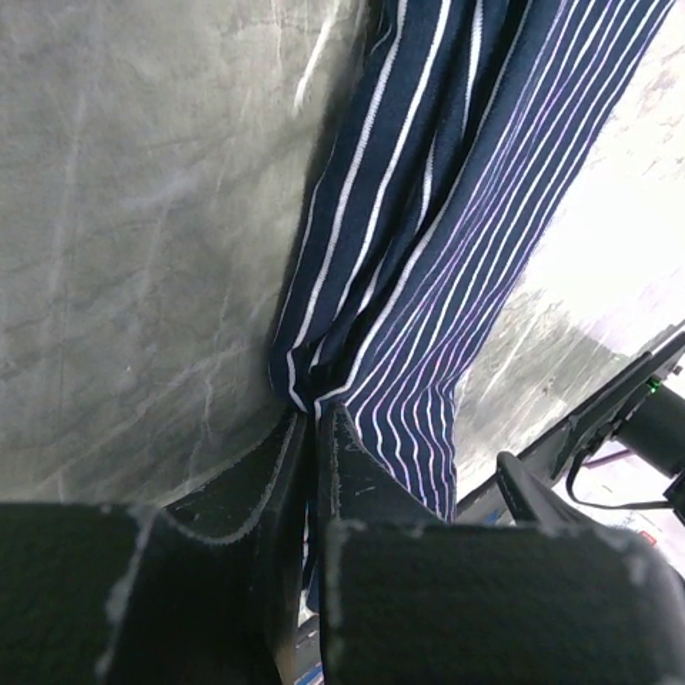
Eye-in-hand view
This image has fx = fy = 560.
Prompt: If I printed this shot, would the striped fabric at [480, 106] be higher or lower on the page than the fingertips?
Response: Higher.

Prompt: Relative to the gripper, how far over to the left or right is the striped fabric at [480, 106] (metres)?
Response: Right by 0.034 m.

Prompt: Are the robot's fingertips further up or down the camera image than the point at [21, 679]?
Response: Up.

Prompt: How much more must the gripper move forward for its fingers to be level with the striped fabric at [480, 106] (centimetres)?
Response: 2.5 cm.

